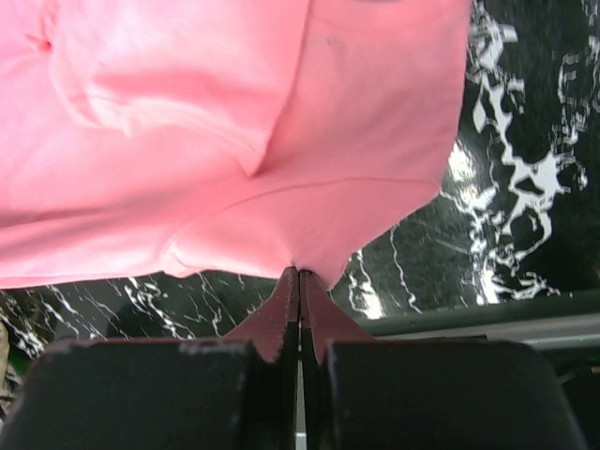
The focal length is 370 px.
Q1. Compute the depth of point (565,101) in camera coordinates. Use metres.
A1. 0.193 m

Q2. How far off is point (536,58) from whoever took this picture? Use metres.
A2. 0.186 m

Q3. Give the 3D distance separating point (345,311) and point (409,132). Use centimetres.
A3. 17.1 cm

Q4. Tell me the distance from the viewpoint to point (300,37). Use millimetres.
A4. 194 mm

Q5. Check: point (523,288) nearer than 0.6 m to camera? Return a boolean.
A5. true

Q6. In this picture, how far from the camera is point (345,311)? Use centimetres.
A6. 31.6 cm

